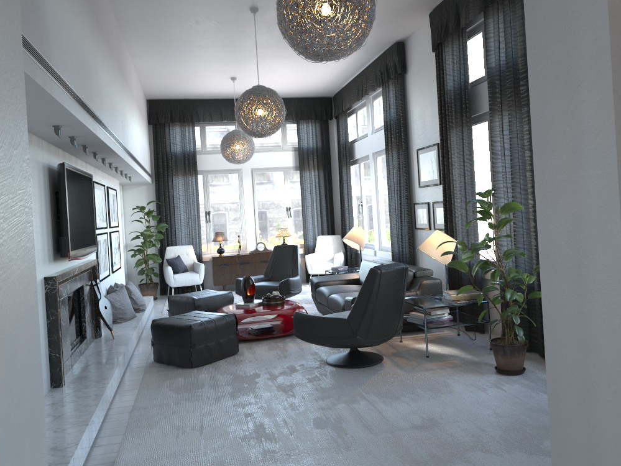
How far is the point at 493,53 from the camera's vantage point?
184 inches

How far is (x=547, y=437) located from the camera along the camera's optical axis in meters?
2.90

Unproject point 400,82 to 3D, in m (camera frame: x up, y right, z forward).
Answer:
(1.88, 1.13, 6.81)

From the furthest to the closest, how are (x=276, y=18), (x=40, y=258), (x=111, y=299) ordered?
1. (x=111, y=299)
2. (x=276, y=18)
3. (x=40, y=258)

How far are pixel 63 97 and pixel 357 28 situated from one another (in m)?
1.58

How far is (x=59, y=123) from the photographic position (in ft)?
11.0

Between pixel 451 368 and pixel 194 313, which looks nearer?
pixel 451 368

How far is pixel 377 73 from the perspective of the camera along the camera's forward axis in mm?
7392

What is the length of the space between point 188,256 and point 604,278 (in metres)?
8.40

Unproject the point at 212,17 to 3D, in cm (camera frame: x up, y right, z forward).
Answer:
(221, -101, 556)

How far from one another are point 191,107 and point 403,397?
22.9 feet

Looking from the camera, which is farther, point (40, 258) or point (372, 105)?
point (372, 105)

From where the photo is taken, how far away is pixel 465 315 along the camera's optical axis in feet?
16.2

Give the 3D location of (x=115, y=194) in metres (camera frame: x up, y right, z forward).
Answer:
(0.53, -2.67, 7.55)

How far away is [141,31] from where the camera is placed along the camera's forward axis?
589cm

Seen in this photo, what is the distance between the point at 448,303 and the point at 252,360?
175 centimetres

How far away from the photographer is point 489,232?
17.3 feet

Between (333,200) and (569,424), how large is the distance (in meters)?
8.65

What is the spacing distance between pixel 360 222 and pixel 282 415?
6.09m

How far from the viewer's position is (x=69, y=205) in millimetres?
4174

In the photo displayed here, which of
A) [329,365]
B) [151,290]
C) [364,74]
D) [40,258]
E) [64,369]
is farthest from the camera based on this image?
[151,290]

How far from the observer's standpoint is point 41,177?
12.6ft

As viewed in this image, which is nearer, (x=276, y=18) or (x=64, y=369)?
(x=64, y=369)
